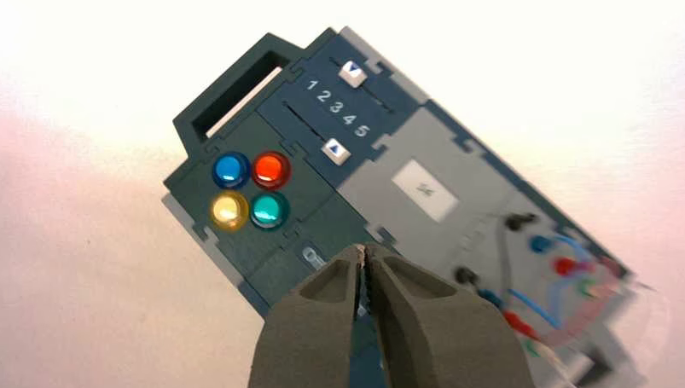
In terms of distance from the camera, does pixel (441, 364) exceed the bottom slider near (335, 151)?
Answer:
no
i need the depth for the top slider near (352, 72)
Report lengths in inches.
Answer:
approx. 11.6 in
At what distance from the camera does pixel (591, 103) appear? Report lengths in inches.
Answer:
approx. 14.8 in
Checking: how far is pixel (583, 47) from my camera right now? Report lengths in inches.
Answer:
approx. 15.2 in
Give me the difference in range between pixel (28, 90) and pixel (473, 380), the first being farther. Report lengths in inches.
Answer:
approx. 14.5 in
distance from pixel (473, 380) to the top slider near (352, 72)? Report lengths in inches.
Answer:
approx. 10.3 in
